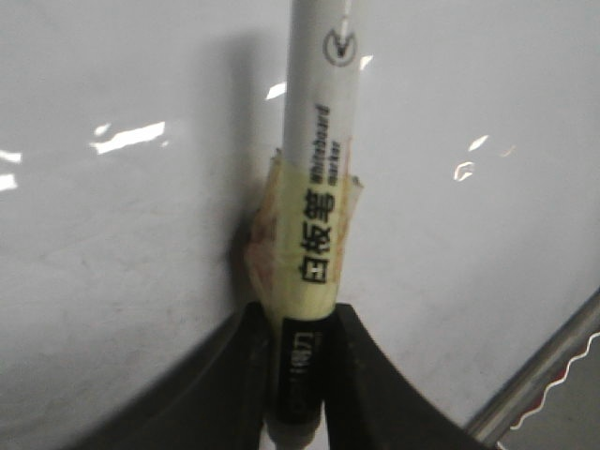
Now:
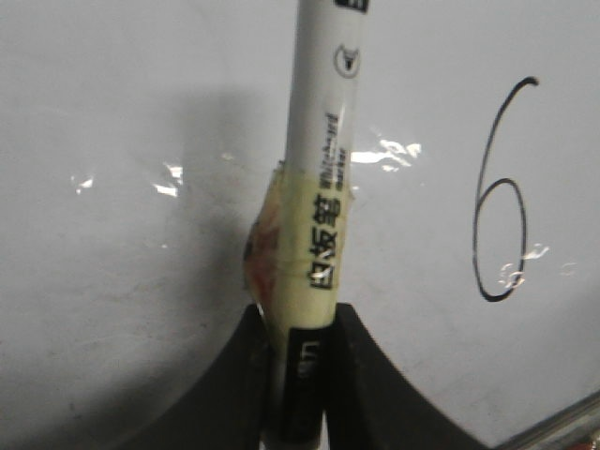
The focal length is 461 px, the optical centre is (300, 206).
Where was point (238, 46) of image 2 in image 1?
[96, 61]
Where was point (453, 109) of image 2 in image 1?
[393, 69]
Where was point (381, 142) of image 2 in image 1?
hidden
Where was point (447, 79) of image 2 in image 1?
[380, 34]
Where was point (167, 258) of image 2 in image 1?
[80, 361]
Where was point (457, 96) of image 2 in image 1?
[395, 52]
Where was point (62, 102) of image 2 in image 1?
out of view
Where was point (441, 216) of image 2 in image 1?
[403, 196]
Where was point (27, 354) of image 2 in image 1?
out of view
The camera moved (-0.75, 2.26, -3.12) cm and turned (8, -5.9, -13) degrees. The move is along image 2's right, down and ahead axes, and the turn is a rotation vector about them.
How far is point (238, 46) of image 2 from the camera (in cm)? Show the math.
Match in image 1: (96, 61)
Lens distortion: small
Corrected for the turn = (96, 61) rotated by (-8, 5.9, 13) degrees = (184, 99)
Disparity in x = 184 − 238 = -54 px
Pixels from centre = 184 − 300 = -116 px
Depth = (focal length × move right − pixels from centre × move ahead) / disparity = (461 × (-0.75) − (-116) × (-3.12)) / (-54) = (-345.75 − 361.92) / (-54) = -707.67 / (-54) = 13.1 cm
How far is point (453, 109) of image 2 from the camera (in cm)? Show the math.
Match in image 1: (393, 69)
Lens distortion: small
Corrected for the turn = (393, 69) rotated by (-8, 5.9, 13) degrees = (462, 163)
Disparity in y = 163 − 109 = 54 px
Pixels from centre = 163 − 206 = -43 px
Depth = (focal length × move down − pixels from centre × move ahead) / disparity = (461 × 2.26 − (-43) × (-3.12)) / 54 = (1041.86 − 134.16) / 54 = 907.7 / 54 = 16.8 cm
